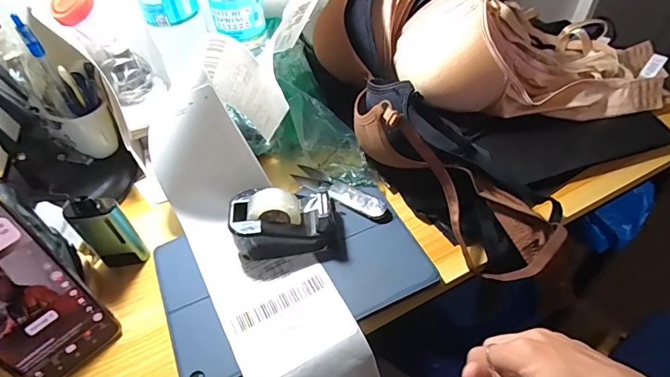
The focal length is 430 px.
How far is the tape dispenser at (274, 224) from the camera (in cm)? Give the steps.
Opposite edges: (228, 228), (335, 213)
Real span across the view ~ 10.5 cm
Span in the image = sqrt((335 - 228)**2 + (228 - 213)**2) = 108 px
Depth = focal length * real span / span in the image = 430 * 10.5 / 108 = 41.8 cm
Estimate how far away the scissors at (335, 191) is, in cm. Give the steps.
Opposite edges: (291, 174), (383, 218)
Real span across the view ~ 11.0 cm
Span in the image = sqrt((383 - 291)**2 + (218 - 174)**2) = 102 px
Depth = focal length * real span / span in the image = 430 * 11.0 / 102 = 46.4 cm
